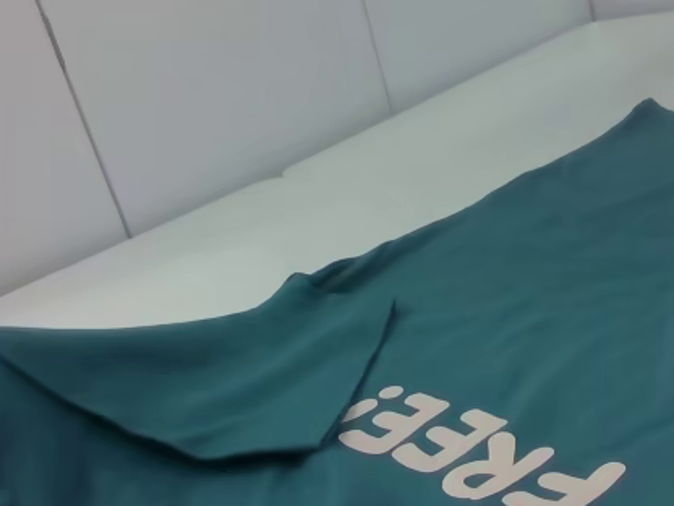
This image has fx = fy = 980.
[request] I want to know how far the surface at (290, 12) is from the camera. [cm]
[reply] 111.8 cm
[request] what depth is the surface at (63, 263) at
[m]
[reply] 0.997 m
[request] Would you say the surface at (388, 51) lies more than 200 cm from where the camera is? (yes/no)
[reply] no
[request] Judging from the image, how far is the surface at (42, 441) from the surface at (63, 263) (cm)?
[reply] 52.0 cm
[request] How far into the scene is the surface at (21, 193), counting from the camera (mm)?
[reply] 965 mm
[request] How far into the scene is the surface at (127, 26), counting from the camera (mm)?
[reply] 1007 mm
